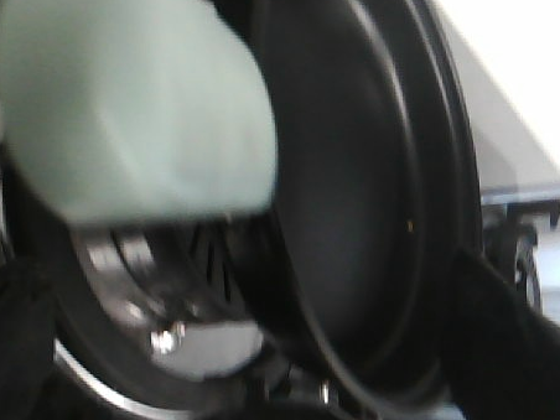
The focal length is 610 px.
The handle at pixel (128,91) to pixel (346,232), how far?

Approx. 16.5 centimetres.

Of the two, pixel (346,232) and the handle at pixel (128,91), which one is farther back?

Pixel (346,232).

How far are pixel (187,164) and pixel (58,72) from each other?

Approx. 2.2 centimetres.

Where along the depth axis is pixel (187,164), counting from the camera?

Approx. 8.4 centimetres.

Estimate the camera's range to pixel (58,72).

Approx. 7.0 centimetres.

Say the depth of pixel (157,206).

Approx. 8.2 centimetres.

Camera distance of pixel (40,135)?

Approx. 7.5 centimetres.

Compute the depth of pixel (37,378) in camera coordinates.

Approx. 10.1 centimetres.

